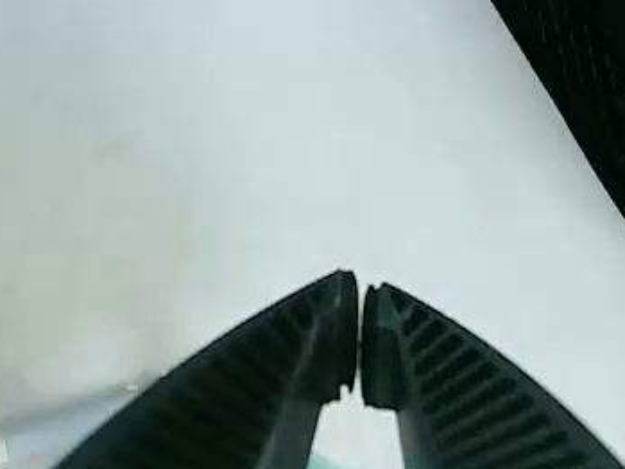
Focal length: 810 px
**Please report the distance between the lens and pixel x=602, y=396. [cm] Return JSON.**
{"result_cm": 43.7}

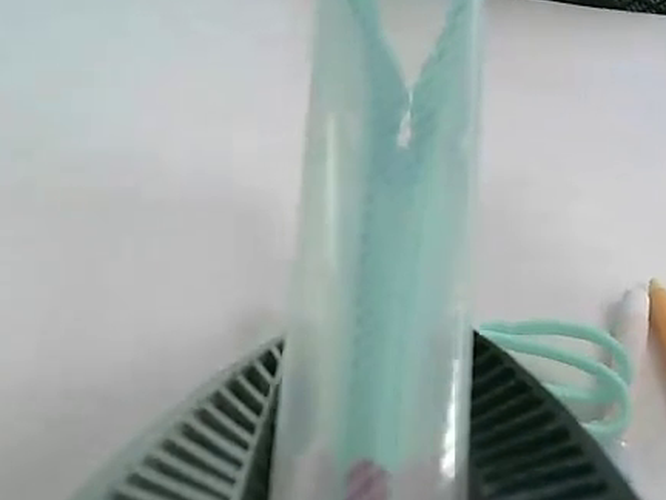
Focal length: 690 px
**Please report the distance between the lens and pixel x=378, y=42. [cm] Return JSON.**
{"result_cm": 11.4}

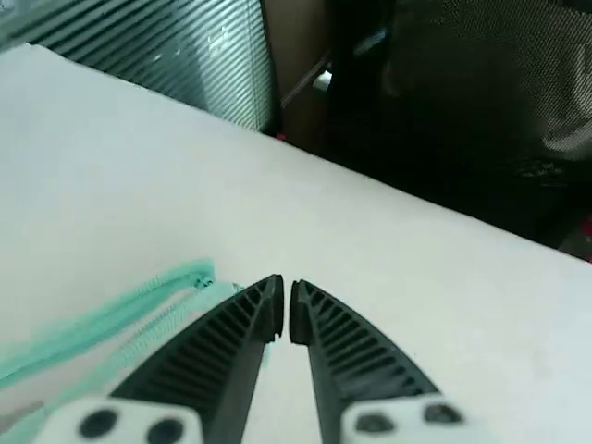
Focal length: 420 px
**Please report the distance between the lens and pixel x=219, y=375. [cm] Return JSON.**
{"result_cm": 9.0}

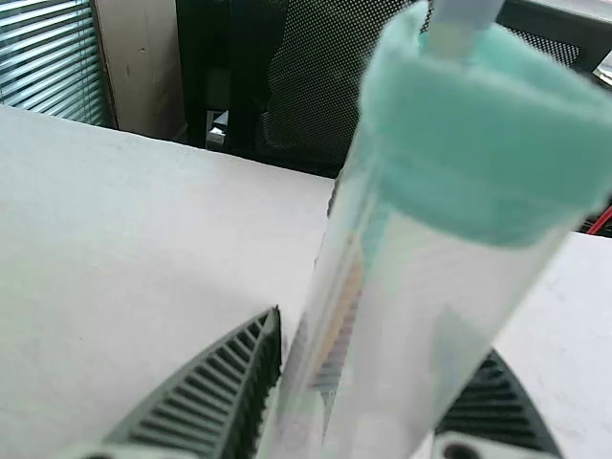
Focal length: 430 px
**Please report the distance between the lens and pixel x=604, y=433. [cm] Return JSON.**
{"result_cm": 27.9}

